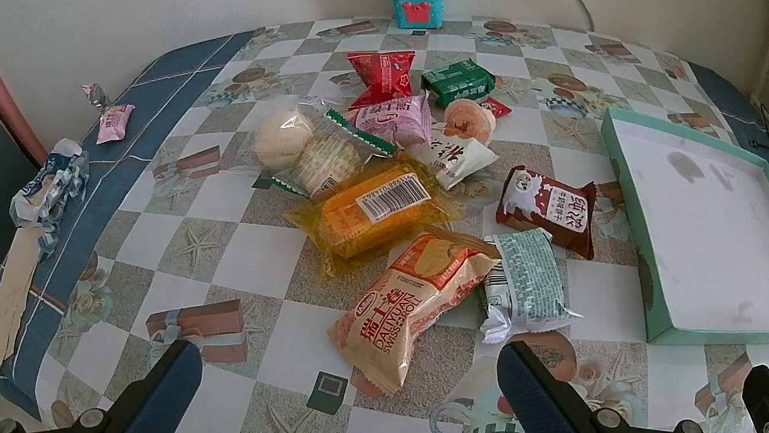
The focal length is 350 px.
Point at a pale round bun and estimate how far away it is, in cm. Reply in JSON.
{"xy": [284, 135], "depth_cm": 29.0}
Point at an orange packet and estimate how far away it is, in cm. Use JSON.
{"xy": [442, 266], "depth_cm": 19.2}
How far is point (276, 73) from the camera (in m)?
0.444
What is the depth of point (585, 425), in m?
0.060
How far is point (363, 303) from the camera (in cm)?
20.4
